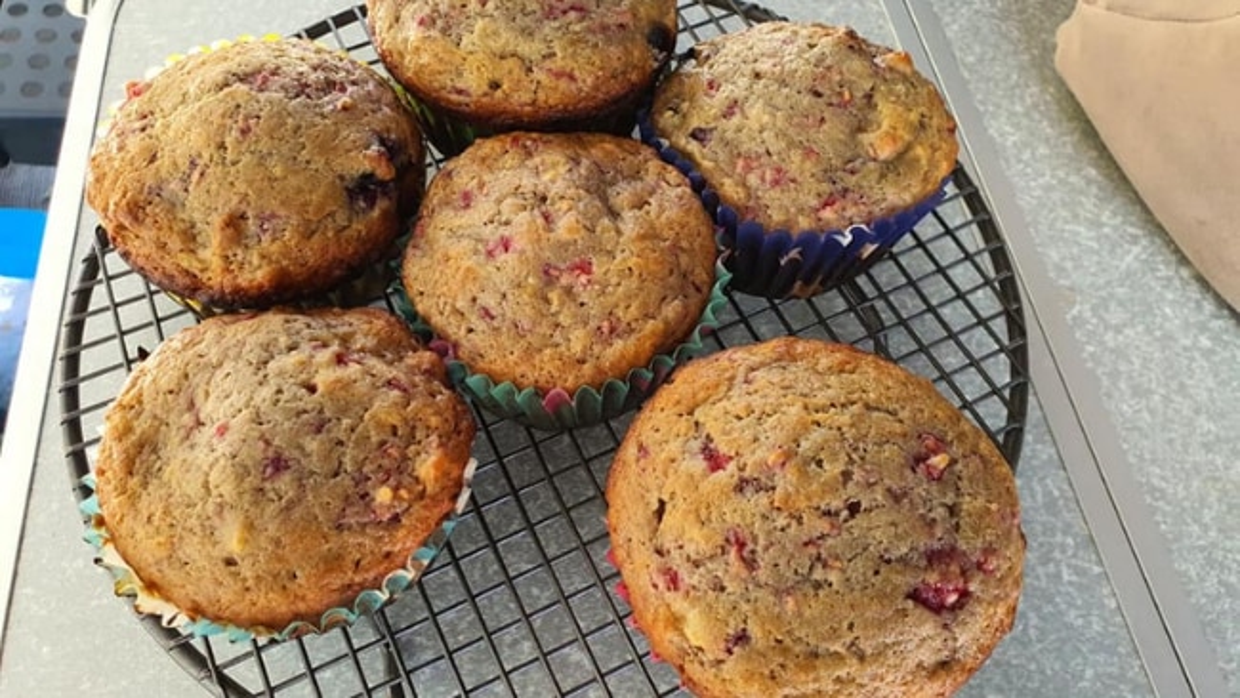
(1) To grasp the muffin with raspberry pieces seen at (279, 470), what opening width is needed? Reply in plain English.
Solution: It measures about 0.076 m.
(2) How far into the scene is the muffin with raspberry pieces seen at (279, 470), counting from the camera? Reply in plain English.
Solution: It's 0.341 m away.
